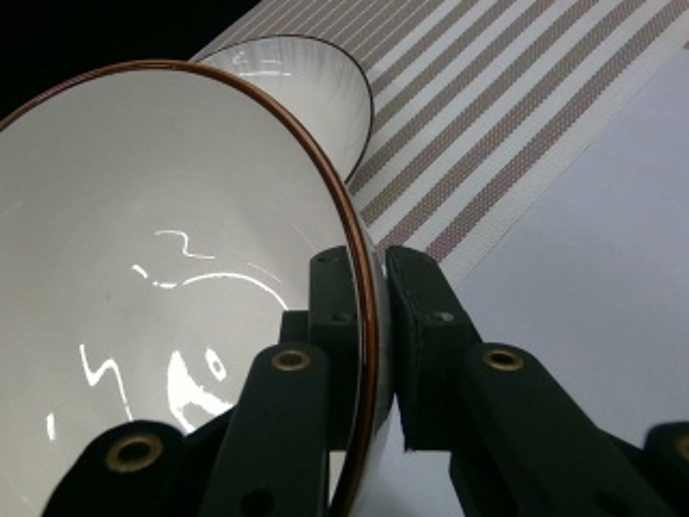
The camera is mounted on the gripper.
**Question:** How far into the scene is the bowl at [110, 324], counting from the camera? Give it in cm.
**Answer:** It's roughly 18.0 centimeters from the lens.

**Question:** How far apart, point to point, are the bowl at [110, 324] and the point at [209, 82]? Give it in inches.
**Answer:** Approximately 4.3 inches.

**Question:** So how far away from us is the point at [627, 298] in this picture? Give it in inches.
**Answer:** 8.1 inches, roughly.

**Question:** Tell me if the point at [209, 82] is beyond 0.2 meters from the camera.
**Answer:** No.

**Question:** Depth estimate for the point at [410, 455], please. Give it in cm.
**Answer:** Roughly 19.9 centimeters.

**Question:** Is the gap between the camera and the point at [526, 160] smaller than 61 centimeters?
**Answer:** Yes.

